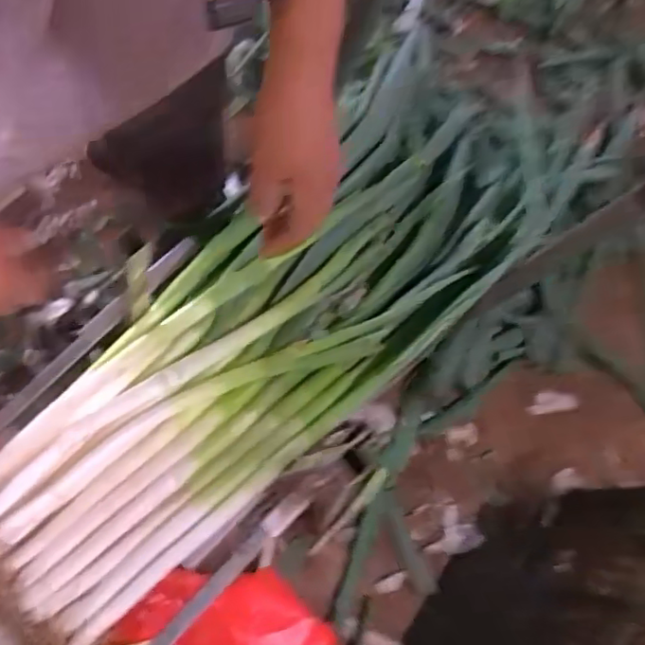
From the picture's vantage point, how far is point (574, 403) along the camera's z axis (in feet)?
3.669

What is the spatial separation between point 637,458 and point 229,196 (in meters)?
0.765

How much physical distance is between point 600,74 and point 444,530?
850 mm

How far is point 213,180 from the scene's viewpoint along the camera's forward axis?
1029 mm

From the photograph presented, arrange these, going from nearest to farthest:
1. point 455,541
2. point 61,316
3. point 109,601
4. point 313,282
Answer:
point 109,601, point 313,282, point 61,316, point 455,541

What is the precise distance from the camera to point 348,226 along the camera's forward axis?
0.807 metres

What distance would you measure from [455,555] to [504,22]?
0.935 metres

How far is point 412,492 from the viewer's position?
3.261 ft

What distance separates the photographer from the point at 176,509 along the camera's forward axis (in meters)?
0.678

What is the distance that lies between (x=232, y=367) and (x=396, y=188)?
0.315 m

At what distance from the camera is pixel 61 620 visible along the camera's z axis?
0.595 m

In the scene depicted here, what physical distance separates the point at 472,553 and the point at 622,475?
0.264 m

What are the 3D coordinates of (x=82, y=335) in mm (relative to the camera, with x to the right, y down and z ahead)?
(-304, 18, 704)

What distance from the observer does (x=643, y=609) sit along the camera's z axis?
83.9cm

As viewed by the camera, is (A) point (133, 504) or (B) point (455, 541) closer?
(A) point (133, 504)

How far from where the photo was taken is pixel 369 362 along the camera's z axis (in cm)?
73.6

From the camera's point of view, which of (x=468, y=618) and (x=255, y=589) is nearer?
(x=255, y=589)

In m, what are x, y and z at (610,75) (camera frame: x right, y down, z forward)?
(0.488, -0.443, 1.280)

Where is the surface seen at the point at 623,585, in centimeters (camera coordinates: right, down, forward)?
(36.7, 34.5, 88.2)

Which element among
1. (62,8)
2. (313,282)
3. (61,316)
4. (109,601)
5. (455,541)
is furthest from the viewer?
(455,541)

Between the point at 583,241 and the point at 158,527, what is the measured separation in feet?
2.785

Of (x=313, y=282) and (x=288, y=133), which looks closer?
(x=288, y=133)

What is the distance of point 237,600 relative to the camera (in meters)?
0.767
